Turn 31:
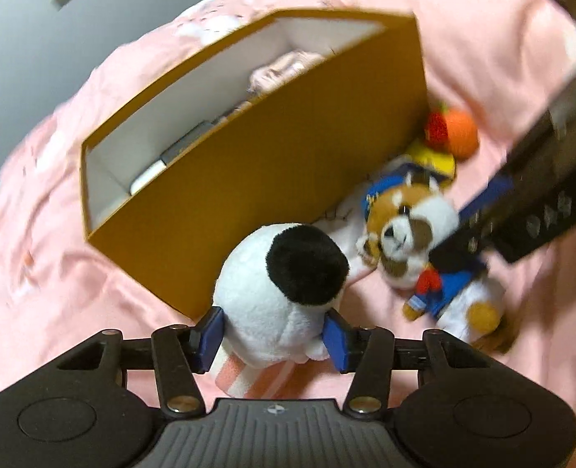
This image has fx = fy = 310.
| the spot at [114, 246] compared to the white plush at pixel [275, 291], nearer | the white plush at pixel [275, 291] |
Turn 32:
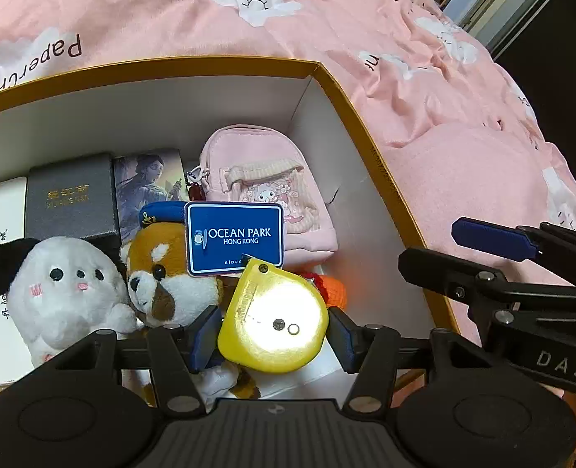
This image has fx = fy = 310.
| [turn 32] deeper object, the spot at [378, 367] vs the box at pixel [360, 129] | the box at pixel [360, 129] |
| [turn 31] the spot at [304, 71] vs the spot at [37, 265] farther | the spot at [37, 265] |
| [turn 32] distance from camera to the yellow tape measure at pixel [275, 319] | 0.139 metres |
